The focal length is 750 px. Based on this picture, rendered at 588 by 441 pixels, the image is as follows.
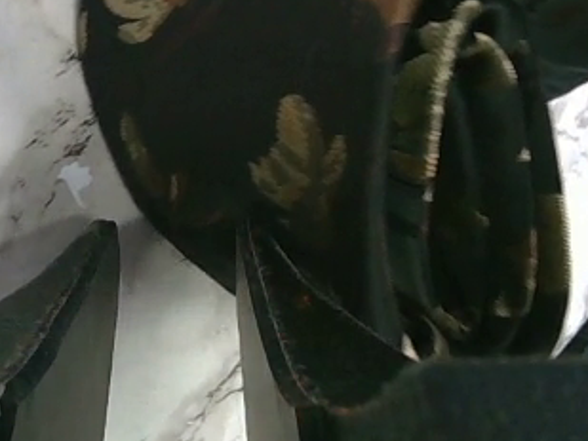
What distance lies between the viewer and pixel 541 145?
0.157m

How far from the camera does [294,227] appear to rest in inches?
4.99

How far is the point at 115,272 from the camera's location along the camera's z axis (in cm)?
14.2

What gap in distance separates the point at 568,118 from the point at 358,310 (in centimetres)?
28.0

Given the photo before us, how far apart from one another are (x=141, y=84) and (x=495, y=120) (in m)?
0.069

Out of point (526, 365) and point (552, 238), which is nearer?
point (526, 365)

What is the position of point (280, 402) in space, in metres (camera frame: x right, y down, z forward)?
(-0.001, 0.017, 0.071)

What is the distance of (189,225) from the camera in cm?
14.9

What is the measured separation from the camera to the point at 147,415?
175 mm

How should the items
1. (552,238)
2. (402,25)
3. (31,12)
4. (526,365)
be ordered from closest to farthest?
1. (526,365)
2. (402,25)
3. (31,12)
4. (552,238)

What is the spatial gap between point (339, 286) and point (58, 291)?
4.5 centimetres

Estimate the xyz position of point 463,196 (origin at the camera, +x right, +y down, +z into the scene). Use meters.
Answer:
(0.033, -0.005, 0.154)

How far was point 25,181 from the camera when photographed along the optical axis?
0.454ft

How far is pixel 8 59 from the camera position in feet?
0.429

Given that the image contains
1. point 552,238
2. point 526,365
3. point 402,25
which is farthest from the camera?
point 552,238

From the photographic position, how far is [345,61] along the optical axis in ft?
0.362

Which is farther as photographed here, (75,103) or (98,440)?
(75,103)

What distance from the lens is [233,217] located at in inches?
5.41

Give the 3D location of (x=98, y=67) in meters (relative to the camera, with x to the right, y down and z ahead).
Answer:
(-0.039, -0.030, 0.143)

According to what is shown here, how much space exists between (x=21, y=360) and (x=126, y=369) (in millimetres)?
89

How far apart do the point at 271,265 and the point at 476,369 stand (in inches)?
3.25

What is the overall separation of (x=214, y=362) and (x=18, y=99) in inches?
3.41
